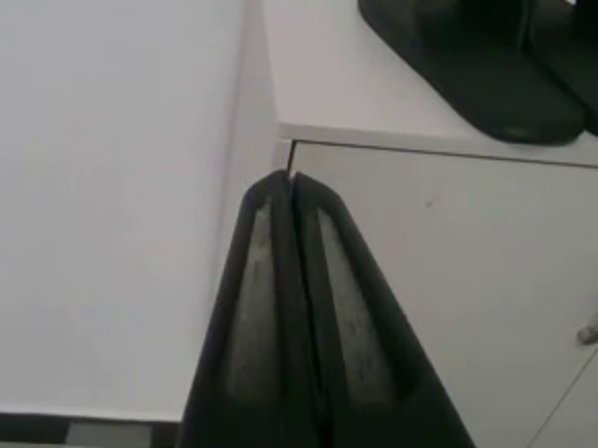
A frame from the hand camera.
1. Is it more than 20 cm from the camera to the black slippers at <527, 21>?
Yes.
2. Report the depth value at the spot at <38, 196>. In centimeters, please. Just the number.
57.5
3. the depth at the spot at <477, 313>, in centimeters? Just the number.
37.9
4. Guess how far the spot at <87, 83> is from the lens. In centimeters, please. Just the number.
51.7
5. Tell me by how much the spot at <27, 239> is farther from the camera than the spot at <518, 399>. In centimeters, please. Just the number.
16.4
